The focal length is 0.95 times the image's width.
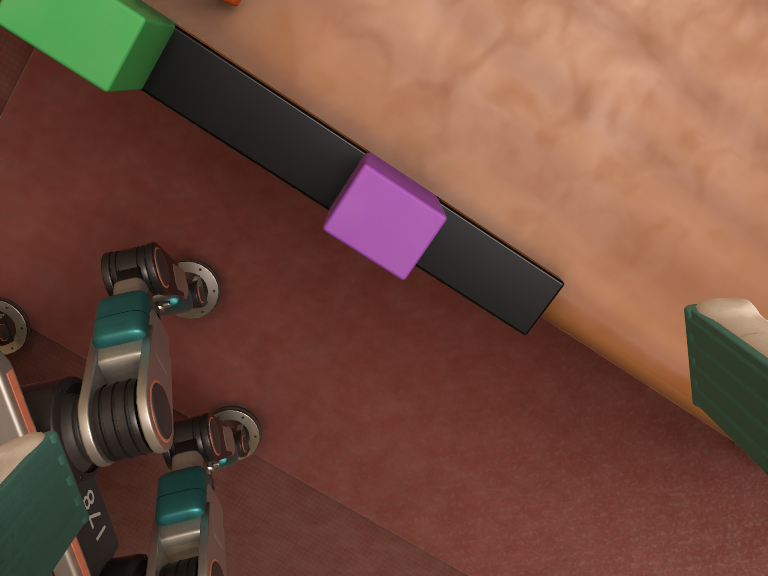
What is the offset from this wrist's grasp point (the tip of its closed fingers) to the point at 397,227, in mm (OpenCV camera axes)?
(9, -60, 197)

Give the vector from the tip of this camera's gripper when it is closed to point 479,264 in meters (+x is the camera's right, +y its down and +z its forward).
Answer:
(0.058, -0.043, 0.256)

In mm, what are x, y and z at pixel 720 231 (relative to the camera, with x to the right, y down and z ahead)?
(200, -34, 436)

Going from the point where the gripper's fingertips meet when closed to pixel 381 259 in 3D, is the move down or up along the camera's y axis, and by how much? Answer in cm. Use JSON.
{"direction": "up", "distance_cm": 4.4}

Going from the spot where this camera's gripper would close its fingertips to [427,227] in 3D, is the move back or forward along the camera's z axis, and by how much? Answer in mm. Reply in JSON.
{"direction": "forward", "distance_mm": 197}

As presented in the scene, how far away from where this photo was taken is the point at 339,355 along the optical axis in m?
1.216

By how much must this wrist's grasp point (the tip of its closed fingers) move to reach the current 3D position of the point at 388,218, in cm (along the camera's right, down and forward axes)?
(0.4, -6.4, 19.6)

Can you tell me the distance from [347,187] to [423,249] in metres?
0.049

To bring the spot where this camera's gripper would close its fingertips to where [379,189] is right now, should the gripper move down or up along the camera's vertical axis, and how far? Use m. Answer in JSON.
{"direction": "up", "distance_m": 0.078}

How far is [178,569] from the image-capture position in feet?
2.633

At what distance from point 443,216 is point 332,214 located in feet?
0.182

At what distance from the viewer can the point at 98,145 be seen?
111.7 centimetres

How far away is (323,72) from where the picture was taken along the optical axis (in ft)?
1.342

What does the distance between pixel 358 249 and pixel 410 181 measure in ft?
0.204

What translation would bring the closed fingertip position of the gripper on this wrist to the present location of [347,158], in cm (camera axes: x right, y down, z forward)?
(-1.8, -10.1, 23.9)

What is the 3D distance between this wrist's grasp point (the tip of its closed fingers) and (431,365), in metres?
1.060

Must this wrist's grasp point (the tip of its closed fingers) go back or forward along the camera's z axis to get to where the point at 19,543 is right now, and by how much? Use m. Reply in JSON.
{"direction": "back", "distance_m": 0.022}

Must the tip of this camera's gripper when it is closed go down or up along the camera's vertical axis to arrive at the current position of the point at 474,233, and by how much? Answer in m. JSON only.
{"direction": "up", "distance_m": 0.061}

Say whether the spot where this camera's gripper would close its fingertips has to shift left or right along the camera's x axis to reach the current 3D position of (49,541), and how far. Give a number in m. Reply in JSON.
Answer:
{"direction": "left", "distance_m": 0.070}

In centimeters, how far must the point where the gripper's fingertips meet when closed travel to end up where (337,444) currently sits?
112.1
